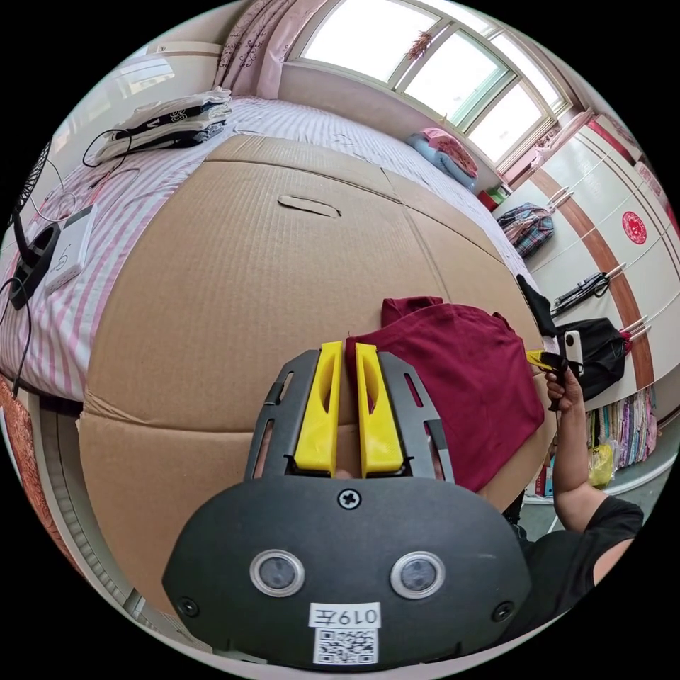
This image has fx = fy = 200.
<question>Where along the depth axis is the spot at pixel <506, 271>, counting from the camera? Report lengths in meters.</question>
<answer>0.909 m</answer>
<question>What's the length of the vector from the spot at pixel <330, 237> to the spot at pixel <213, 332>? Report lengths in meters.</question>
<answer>0.298 m</answer>
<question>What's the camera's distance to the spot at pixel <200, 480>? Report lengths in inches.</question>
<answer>6.4 in</answer>
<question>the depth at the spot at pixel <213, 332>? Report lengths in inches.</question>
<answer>9.2 in</answer>
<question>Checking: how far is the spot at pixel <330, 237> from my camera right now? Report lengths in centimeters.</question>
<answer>38.6 cm</answer>
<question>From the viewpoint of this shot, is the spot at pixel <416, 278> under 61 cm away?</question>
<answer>yes</answer>
